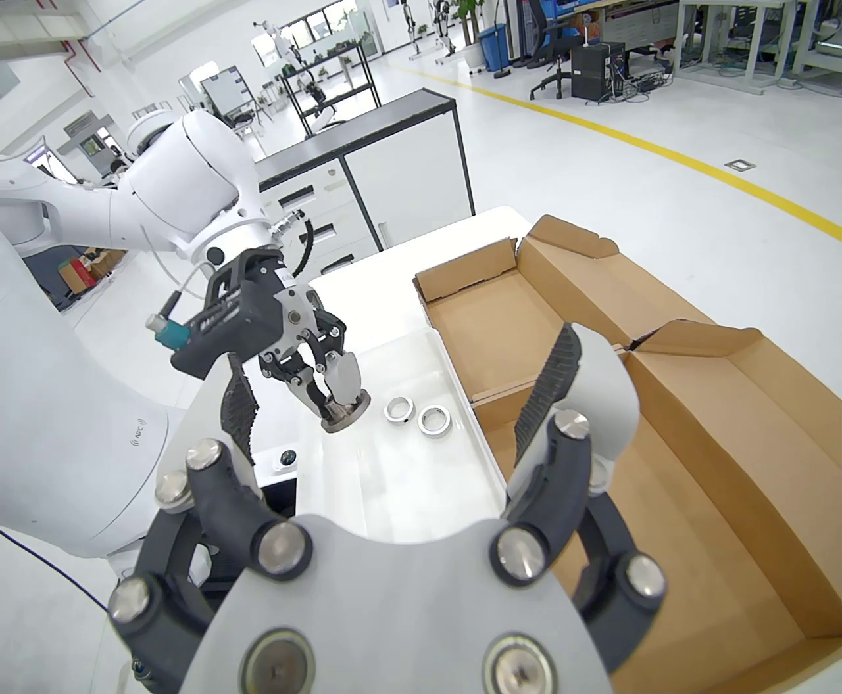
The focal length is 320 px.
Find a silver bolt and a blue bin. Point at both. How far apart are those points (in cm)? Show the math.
Silver bolt: pixel (129, 599), depth ≈ 5.3 cm
Blue bin: pixel (492, 39), depth ≈ 407.8 cm
Gap across the image ≈ 423.4 cm
Depth gap = 407.8 − 5.3 = 402.5 cm
Total distance = √(gap across the image² + depth gap²) = √(423.4² + 402.5²) = 584.2 cm
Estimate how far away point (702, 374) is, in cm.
37.7
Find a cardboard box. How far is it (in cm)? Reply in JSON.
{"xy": [726, 485], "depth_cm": 29.0}
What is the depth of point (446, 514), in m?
0.390
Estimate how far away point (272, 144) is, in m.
4.491
